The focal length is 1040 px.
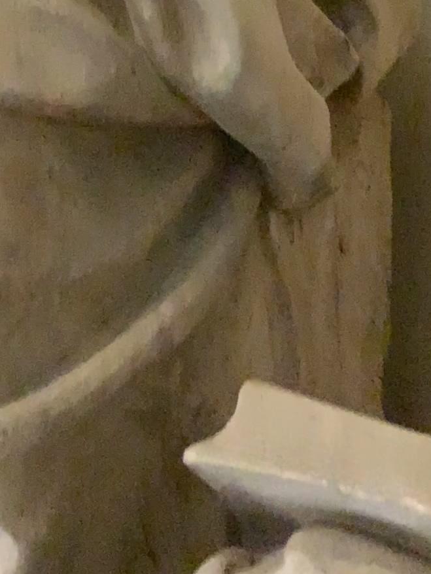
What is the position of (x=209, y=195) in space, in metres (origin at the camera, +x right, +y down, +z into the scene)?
(-0.01, -0.12, 1.32)

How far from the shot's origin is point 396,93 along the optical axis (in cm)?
194

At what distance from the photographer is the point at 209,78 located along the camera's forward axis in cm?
112

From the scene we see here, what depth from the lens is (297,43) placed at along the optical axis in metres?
1.35

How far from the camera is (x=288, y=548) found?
1.07 meters

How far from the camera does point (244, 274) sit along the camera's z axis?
1.39 meters

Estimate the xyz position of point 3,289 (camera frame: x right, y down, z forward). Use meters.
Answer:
(-0.21, 0.00, 1.07)

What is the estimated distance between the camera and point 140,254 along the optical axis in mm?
1219

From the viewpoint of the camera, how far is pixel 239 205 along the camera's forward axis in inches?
51.6

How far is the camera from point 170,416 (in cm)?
134

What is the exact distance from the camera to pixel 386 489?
1.00 metres
